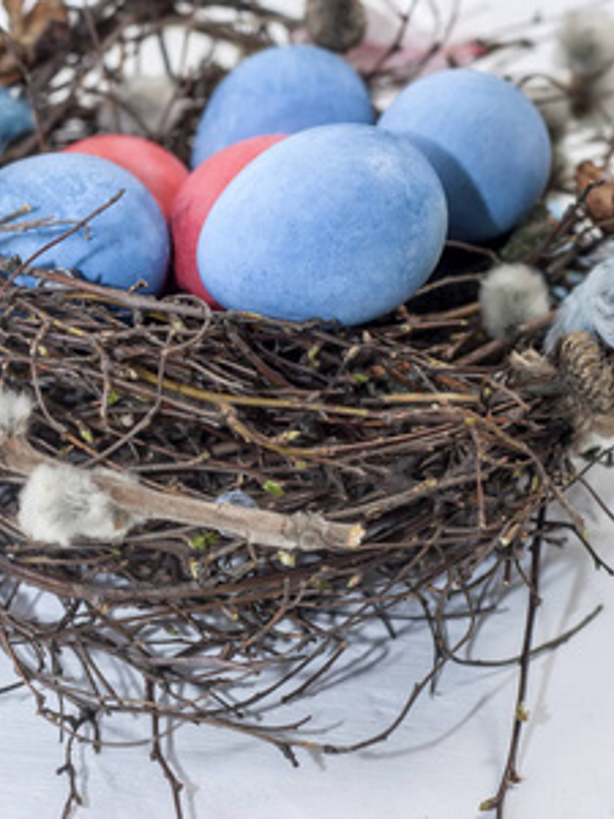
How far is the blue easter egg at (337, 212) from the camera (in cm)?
45.7
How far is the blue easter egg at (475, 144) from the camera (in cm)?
50.2
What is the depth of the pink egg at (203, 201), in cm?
49.0
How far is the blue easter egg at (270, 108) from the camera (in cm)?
52.2
